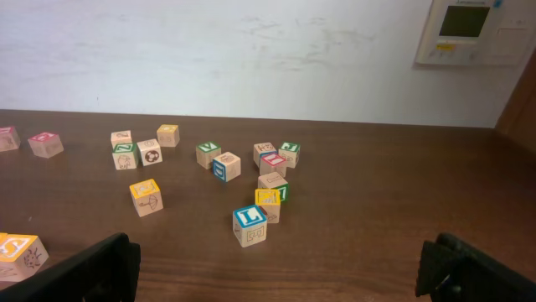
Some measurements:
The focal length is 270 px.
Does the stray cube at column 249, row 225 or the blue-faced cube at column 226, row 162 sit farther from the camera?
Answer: the blue-faced cube
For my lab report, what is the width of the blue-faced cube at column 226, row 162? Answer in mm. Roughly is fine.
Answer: 46 mm
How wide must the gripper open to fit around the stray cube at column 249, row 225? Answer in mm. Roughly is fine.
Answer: 41 mm
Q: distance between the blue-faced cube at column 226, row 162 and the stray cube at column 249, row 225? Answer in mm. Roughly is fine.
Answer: 132 mm
